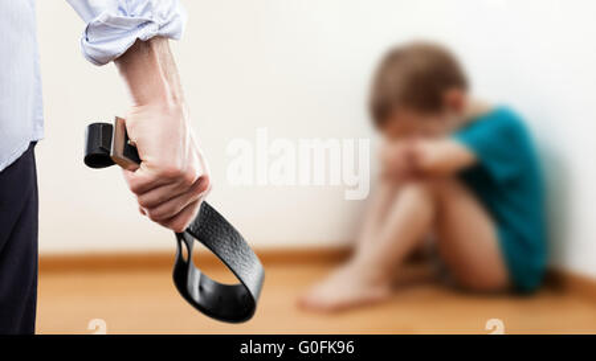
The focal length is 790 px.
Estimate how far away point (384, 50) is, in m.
1.973
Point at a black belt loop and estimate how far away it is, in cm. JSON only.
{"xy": [201, 232], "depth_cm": 96.9}
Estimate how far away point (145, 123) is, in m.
0.923
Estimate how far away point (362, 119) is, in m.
2.001
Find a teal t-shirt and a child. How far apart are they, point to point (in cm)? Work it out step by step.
Teal t-shirt: at (509, 191), depth: about 179.9 cm
Child: at (444, 185), depth: about 178.4 cm
Offset in the image plane: about 15.1 cm
Depth offset = 179.9 - 178.4 = 1.5 cm
Distance = sqrt(offset in the image plane^2 + depth offset^2) = sqrt(15.1^2 + 1.5^2) = 15.2 cm
